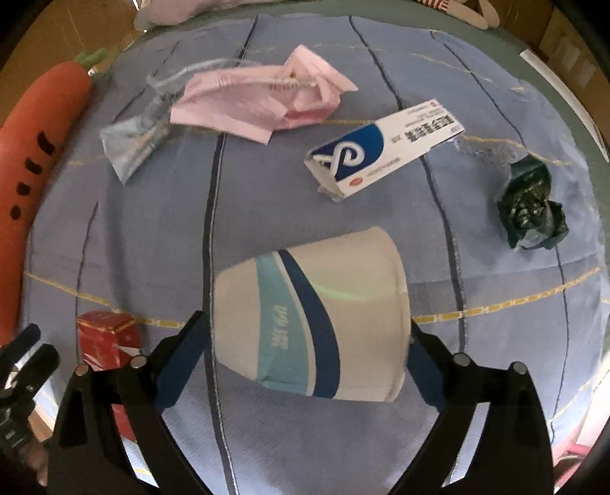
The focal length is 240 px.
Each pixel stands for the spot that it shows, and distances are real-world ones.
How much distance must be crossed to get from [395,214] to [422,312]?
6.6 centimetres

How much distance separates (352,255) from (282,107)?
0.116 m

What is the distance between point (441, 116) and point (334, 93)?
0.090 meters

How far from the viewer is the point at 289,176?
0.157 meters

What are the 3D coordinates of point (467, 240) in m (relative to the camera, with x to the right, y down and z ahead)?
(0.118, -0.005, 0.137)

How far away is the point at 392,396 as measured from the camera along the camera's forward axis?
3.32 inches

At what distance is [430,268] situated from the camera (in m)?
0.134

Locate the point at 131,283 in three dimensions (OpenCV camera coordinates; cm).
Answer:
(-12.8, 2.7, 14.0)

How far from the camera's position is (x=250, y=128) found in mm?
158

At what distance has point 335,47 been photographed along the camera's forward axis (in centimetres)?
21.0

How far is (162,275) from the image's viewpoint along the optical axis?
14.2 centimetres

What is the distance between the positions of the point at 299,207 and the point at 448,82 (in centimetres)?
25.7

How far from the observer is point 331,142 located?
143 millimetres

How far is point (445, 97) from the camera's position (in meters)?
0.180

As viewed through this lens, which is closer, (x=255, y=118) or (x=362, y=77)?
(x=255, y=118)

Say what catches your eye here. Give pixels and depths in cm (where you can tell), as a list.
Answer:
- paper cup (316, 323): 9.1 cm
- pink crumpled paper (263, 102): 14.0 cm
- clear plastic wrapper (133, 141)
- dark green crumpled wrapper (531, 206)
- white-and-blue medicine box (381, 149): 13.9 cm

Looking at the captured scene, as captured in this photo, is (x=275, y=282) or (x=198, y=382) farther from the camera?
(x=198, y=382)

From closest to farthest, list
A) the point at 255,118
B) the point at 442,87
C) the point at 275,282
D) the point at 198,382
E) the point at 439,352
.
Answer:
1. the point at 439,352
2. the point at 275,282
3. the point at 198,382
4. the point at 255,118
5. the point at 442,87
